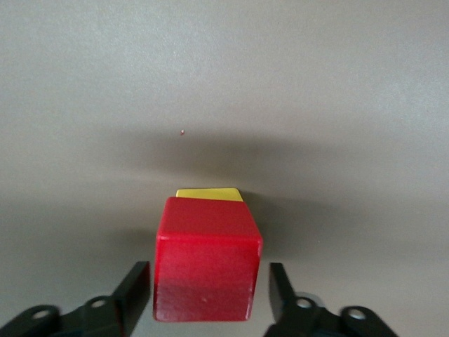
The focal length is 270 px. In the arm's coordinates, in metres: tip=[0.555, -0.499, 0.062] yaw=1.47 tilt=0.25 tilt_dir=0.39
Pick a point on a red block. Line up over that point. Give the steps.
Red block: pixel (207, 260)
Going straight down, the gripper lands at: (209, 274)
Offset right in the image ≈ -0.002 m
Offset up in the image ≈ 0.026 m
Image right, in the arm's axes = (cos(yaw), sin(yaw)) = (cos(1.47), sin(1.47)) = (0.101, 0.995)
Image up, in the arm's axes = (-sin(yaw), cos(yaw)) = (-0.995, 0.101)
Move = offset right * image right + offset up * image up = -0.002 * (0.101, 0.995) + 0.026 * (-0.995, 0.101) = (-0.026, 0.001) m
Goal = tip + move = (0.555, -0.499) + (-0.026, 0.001) = (0.529, -0.498) m
Length of the move = sqrt((-0.026)^2 + 0.001^2) = 0.026 m
Lined up already (within 0.02 m)? 0.026 >= 0.02, so no
